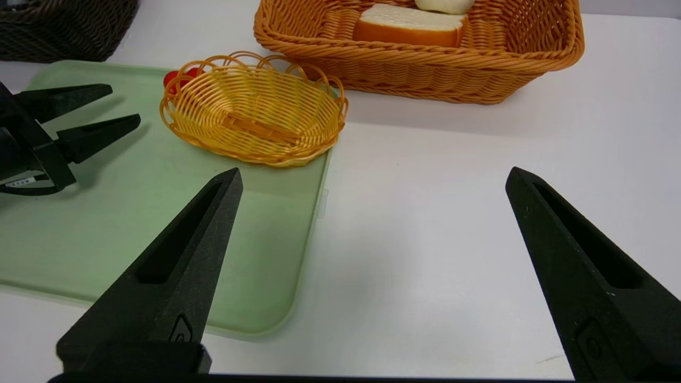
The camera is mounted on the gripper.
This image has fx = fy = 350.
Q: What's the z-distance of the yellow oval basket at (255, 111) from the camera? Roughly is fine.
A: Approximately 36 cm.
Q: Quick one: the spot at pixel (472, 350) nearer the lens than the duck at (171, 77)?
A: Yes.
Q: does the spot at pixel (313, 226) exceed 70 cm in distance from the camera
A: No.
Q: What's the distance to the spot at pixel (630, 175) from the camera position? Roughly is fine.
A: Approximately 33 cm.
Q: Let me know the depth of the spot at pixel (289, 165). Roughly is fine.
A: Approximately 35 cm.
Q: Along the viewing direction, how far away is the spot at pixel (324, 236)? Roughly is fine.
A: Approximately 32 cm.
